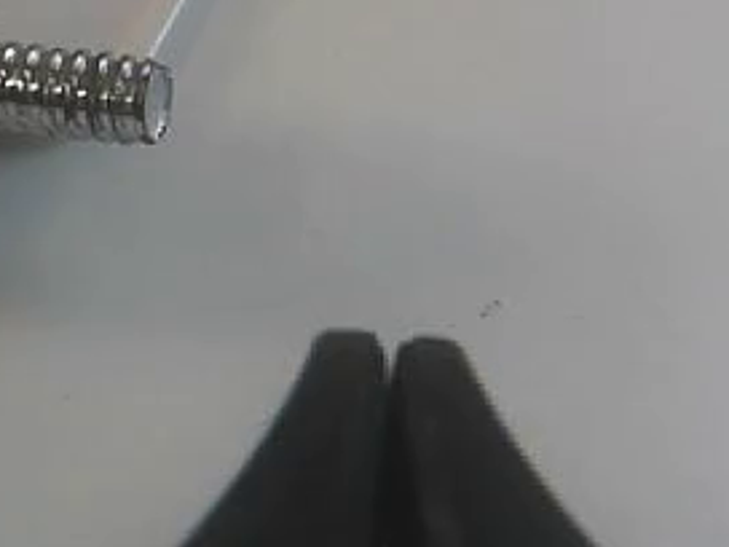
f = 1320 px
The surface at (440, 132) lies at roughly 44.0 cm from the camera.
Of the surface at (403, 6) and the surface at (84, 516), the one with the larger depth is the surface at (403, 6).
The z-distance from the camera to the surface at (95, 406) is 35.6 cm.
